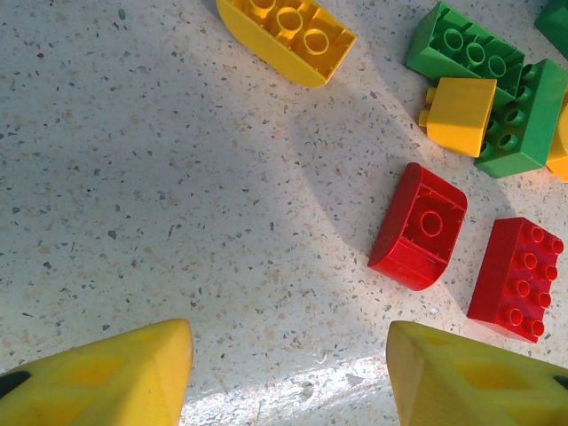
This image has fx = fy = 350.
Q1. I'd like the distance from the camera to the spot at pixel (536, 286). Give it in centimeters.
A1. 19.1cm

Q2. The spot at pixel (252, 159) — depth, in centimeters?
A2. 17.4cm

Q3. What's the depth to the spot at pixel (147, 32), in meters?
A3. 0.166m

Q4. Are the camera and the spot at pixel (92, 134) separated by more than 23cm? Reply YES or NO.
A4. NO

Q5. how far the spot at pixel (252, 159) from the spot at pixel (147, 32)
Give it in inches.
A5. 3.1in

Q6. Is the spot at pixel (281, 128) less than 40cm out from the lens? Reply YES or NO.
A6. YES

